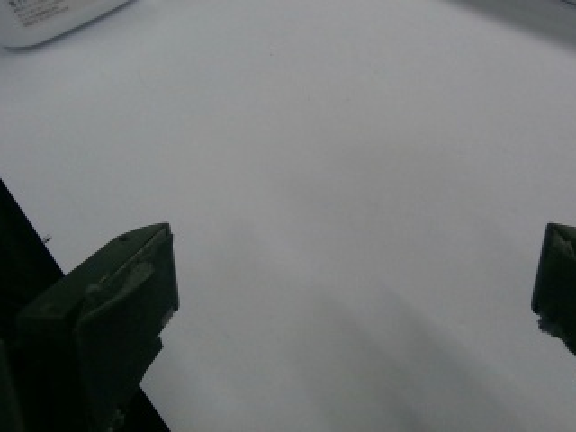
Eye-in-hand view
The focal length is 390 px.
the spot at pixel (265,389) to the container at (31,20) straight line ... 0.255 m.
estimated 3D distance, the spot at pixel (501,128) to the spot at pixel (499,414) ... 0.125 m.
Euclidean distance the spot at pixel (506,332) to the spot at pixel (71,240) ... 0.172 m.
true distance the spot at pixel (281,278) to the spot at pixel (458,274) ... 0.066 m.
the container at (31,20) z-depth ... 0.245 m.
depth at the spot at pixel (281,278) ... 0.149 m.
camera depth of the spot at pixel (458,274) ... 0.140 m.
